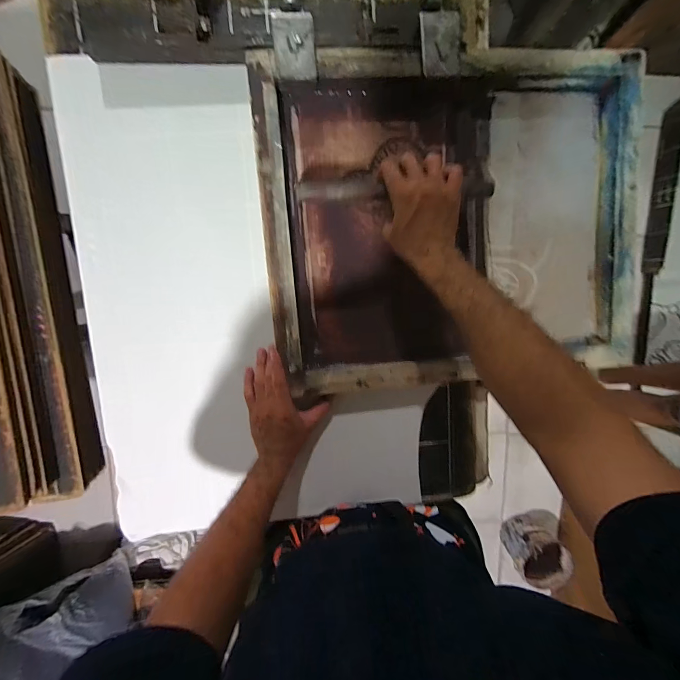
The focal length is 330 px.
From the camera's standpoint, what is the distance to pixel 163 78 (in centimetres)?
46.4

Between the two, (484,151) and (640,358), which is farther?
(640,358)

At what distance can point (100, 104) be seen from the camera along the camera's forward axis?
454 mm

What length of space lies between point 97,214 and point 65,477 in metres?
0.498

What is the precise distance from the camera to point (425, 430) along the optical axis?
56.0 cm

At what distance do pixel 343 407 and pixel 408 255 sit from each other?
255 mm

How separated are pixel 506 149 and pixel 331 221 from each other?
0.289 meters

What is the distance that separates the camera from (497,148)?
0.508 meters

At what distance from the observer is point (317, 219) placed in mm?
501

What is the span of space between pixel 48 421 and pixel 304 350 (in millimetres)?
507

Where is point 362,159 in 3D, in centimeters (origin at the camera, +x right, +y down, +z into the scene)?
(3.4, -26.7, 49.1)

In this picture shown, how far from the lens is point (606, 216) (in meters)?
0.520

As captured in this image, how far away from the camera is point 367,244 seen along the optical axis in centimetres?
50.8

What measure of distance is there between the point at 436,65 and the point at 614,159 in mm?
307

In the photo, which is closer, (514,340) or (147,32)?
(514,340)

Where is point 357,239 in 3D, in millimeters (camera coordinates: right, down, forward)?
(26, -154, 507)

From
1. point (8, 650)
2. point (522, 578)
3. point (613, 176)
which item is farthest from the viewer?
point (522, 578)

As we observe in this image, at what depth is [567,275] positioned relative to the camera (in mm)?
553

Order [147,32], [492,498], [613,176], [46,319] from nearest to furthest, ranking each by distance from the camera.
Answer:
[147,32] → [613,176] → [46,319] → [492,498]

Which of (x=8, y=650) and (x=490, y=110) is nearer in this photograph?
(x=490, y=110)

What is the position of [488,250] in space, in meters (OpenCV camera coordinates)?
(0.239, -0.144, 0.532)

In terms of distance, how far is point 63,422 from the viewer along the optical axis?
624 millimetres

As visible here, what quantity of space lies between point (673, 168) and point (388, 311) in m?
1.455
